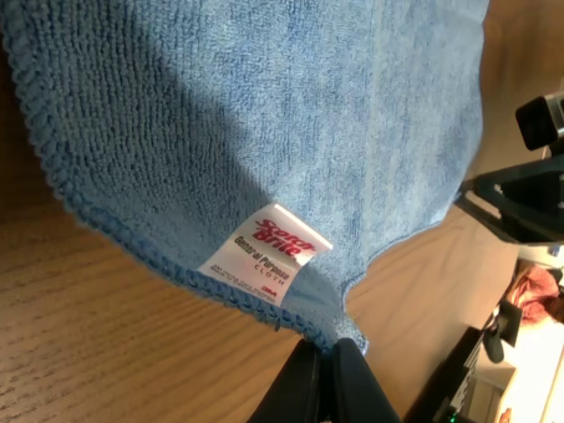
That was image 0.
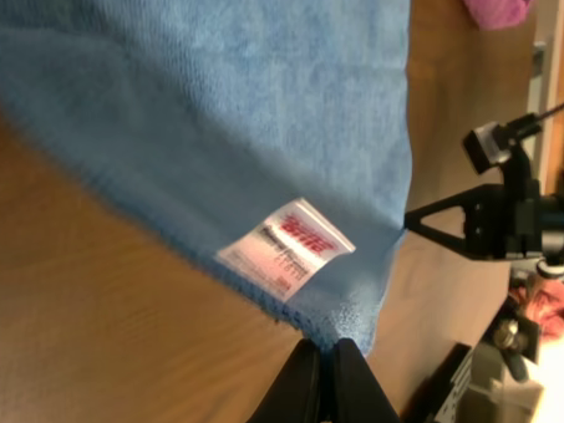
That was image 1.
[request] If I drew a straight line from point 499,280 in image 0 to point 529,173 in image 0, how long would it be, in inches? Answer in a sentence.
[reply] The distance separating point 499,280 in image 0 and point 529,173 in image 0 is roughly 20.9 in.
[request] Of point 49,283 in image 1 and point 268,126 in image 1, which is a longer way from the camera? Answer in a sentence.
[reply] Of point 49,283 in image 1 and point 268,126 in image 1, the camera is farther from point 268,126 in image 1.
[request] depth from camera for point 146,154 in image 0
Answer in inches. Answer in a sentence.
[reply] Point 146,154 in image 0 has a depth from the camera of 4.4 in.
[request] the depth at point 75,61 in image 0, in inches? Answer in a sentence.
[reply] Point 75,61 in image 0 appears at a camera distance of 3.6 in.
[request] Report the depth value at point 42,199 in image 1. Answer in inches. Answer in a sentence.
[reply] In camera coordinates, point 42,199 in image 1 has a depth of 5.9 in.
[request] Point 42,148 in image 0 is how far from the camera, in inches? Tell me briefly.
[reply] Point 42,148 in image 0 sits 3.7 in from the camera.
